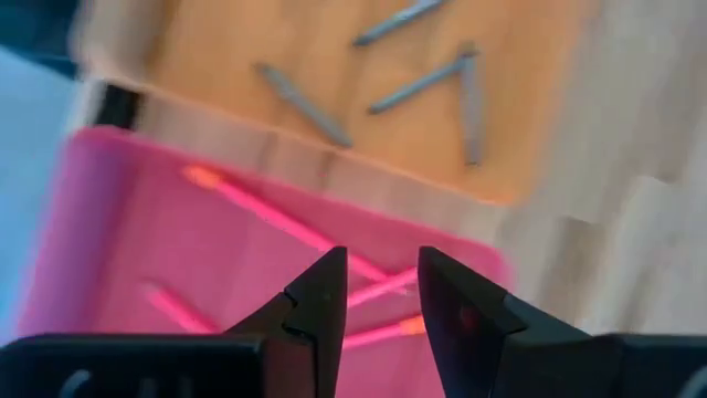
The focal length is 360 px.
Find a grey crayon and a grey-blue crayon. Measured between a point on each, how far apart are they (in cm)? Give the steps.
Grey crayon: pixel (396, 20), depth ≈ 25.0 cm
Grey-blue crayon: pixel (285, 88), depth ≈ 24.8 cm
Difference in the image plane ≈ 9.1 cm
Depth difference = 25.0 − 24.8 = 0.2 cm
Straight-line distance = √(difference in the image plane² + depth difference²) = √(9.1² + 0.2²) = 9.1 cm
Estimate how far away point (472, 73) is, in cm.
25.8
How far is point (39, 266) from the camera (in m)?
0.218
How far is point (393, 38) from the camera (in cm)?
25.3
